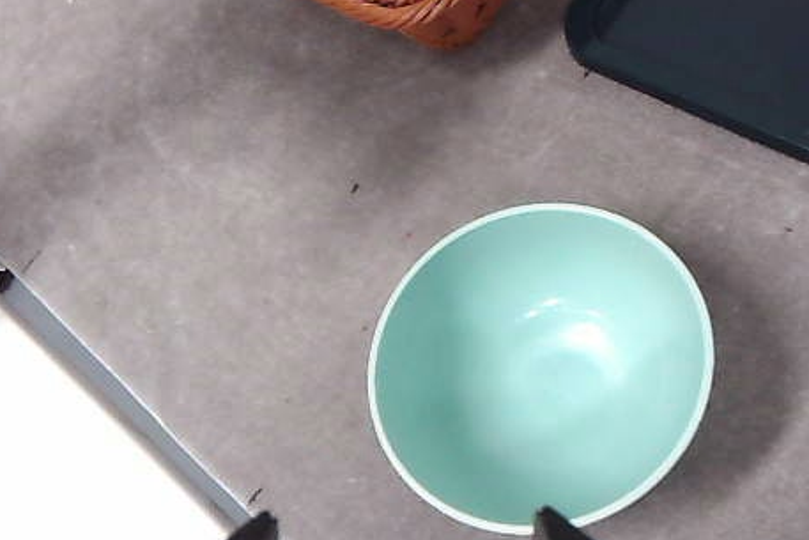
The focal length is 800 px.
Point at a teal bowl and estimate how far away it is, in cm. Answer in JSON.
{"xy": [542, 356], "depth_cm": 33.0}
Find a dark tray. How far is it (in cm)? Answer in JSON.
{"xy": [802, 36], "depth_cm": 33.2}
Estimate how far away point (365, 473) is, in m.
0.345
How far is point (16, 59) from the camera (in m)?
0.548
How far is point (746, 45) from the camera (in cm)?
34.1
